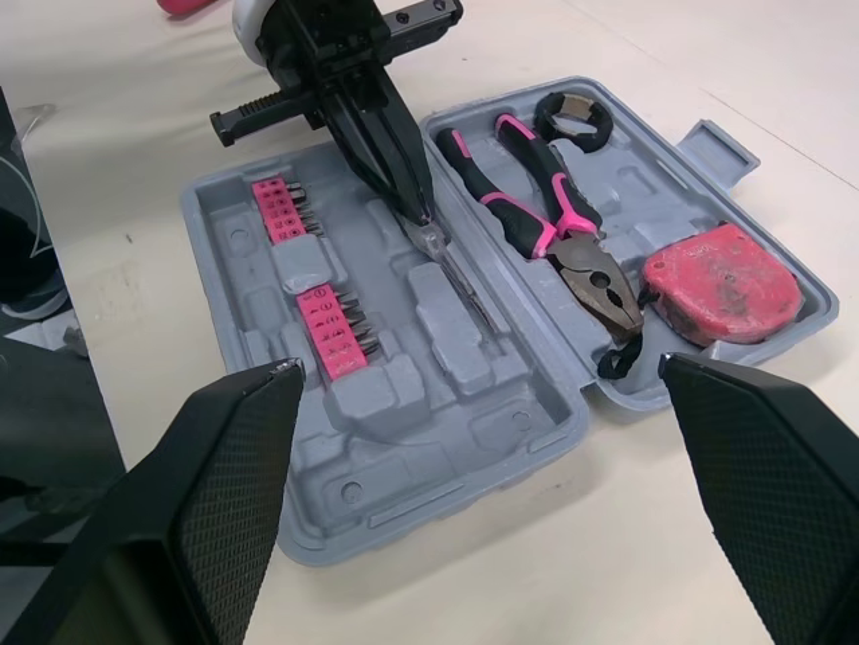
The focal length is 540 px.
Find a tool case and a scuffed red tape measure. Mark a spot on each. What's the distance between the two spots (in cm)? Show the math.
Tool case: pixel (463, 403), depth: about 20.9 cm
Scuffed red tape measure: pixel (722, 289), depth: about 23.0 cm
Offset in the image plane: about 12.2 cm
Depth offset = 23.0 - 20.9 = 2.1 cm
Straight-line distance = sqrt(offset in the image plane^2 + depth offset^2) = sqrt(12.2^2 + 2.1^2) = 12.4 cm
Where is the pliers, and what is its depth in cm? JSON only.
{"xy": [565, 238], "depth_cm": 26.0}
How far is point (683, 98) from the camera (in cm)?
34.4
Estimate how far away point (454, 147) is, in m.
0.285
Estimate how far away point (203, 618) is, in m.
0.062
